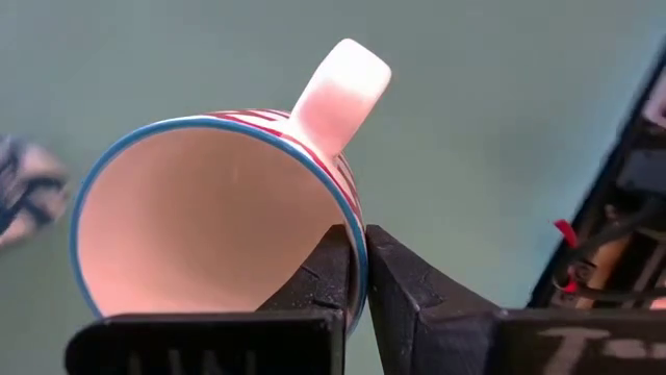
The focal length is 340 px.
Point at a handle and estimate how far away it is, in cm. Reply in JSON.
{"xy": [338, 83], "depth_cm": 9.8}
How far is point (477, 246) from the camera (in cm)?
26.0
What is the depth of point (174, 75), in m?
0.248
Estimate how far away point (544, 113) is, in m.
0.241
